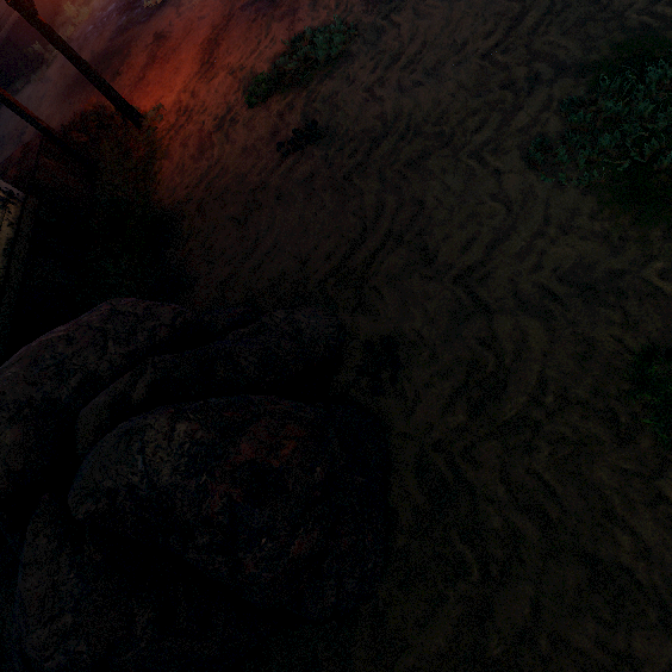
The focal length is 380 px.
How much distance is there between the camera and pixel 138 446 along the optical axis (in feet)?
6.50

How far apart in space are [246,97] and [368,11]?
87.1 inches

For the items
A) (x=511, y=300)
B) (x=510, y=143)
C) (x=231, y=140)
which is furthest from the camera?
(x=231, y=140)

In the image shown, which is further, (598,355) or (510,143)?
(510,143)

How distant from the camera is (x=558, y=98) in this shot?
3517mm

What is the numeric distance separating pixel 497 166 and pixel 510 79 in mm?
1156

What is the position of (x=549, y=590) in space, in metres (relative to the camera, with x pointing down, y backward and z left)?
(1.51, -2.30, -1.27)

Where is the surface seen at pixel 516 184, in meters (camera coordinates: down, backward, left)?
(-1.36, -3.36, -1.61)

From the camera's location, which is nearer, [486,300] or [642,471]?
[642,471]

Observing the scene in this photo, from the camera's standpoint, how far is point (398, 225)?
3778 mm

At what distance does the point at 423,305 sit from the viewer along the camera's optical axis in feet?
10.9

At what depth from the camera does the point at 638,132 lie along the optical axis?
305cm

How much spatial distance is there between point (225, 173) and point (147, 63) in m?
5.63

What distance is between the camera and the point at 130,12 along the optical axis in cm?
1068

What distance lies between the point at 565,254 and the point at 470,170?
4.23 ft

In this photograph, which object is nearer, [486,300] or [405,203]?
[486,300]

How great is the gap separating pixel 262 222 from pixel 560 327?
346 centimetres

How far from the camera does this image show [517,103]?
3.72m

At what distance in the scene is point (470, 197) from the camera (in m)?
3.56

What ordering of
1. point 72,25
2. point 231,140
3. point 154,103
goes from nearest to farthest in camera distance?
point 231,140, point 154,103, point 72,25

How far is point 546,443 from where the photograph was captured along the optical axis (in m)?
2.57

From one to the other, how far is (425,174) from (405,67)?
184cm

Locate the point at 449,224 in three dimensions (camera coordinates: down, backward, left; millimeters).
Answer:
(-1044, -3517, -1061)
